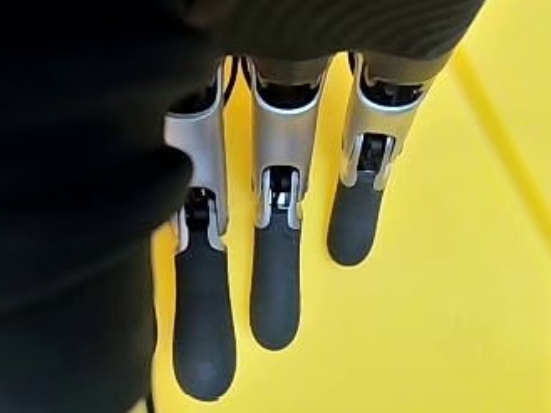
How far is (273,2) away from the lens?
0.071 m

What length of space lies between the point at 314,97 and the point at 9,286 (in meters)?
0.082

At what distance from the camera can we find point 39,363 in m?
0.052

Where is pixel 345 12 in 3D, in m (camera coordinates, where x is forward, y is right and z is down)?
(0.075, 0.010, -0.028)

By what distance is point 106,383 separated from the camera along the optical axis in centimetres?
5.8

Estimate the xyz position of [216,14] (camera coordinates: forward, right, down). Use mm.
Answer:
(63, -7, -23)

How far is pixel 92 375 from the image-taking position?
2.22 inches

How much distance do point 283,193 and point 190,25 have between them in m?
0.075

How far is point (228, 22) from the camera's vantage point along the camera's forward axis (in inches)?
2.85

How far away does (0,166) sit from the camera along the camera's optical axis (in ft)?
0.151

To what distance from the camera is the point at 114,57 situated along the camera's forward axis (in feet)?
0.159

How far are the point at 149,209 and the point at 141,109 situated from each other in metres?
0.011

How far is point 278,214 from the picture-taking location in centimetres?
13.2

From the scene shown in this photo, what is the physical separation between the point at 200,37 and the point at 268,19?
0.018 m

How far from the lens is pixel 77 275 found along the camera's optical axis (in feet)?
0.172

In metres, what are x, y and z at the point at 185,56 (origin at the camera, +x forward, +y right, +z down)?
(0.057, -0.010, -0.017)
